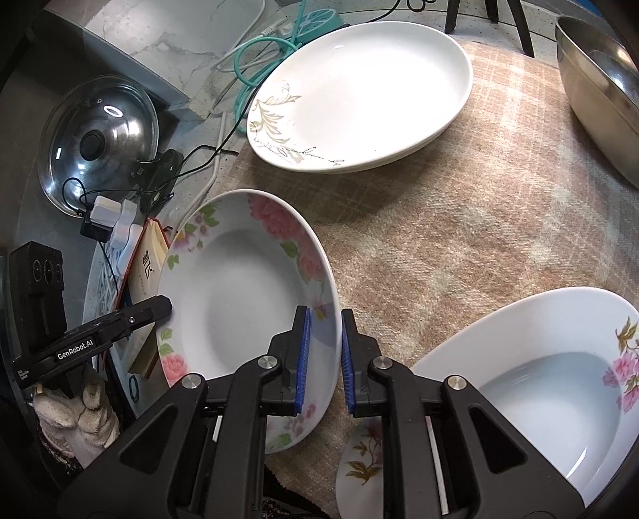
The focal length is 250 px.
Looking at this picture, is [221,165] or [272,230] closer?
[272,230]

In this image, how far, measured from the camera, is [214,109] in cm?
36.1

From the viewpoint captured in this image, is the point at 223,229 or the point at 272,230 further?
the point at 223,229

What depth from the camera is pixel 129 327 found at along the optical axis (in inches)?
5.62

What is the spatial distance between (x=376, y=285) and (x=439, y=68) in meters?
0.170

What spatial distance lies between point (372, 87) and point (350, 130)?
2.04 inches

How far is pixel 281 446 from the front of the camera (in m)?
0.103

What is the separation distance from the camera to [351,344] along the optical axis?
9.0 centimetres

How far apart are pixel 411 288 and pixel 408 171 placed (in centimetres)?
7.0

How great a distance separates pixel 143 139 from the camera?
1.244 feet

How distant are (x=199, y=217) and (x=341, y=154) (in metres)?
0.116

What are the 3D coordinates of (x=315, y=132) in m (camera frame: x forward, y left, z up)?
(0.178, 0.004, 0.095)

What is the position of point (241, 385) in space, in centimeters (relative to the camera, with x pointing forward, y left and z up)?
(6.6, 2.4, -4.1)

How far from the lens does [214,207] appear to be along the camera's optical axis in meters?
0.166

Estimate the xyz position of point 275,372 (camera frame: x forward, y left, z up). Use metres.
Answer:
(0.075, 0.015, -0.040)

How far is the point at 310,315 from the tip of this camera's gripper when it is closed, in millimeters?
7

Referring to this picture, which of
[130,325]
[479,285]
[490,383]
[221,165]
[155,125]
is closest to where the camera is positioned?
[490,383]

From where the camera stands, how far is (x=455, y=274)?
0.115 meters

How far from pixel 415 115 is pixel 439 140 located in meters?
0.028

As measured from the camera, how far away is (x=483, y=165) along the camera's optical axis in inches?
4.58

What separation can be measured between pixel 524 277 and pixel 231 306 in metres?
0.192

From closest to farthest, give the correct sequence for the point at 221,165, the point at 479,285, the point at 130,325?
the point at 479,285, the point at 130,325, the point at 221,165

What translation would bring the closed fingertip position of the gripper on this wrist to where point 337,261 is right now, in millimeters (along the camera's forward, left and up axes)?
(21, -9, 31)

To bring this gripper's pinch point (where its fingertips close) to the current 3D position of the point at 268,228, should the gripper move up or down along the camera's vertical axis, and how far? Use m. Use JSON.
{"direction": "up", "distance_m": 0.051}

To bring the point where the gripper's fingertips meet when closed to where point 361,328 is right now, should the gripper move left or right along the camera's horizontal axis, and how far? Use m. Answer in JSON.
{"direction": "right", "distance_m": 0.022}

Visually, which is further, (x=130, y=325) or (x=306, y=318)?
(x=130, y=325)

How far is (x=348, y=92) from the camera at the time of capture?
178 millimetres
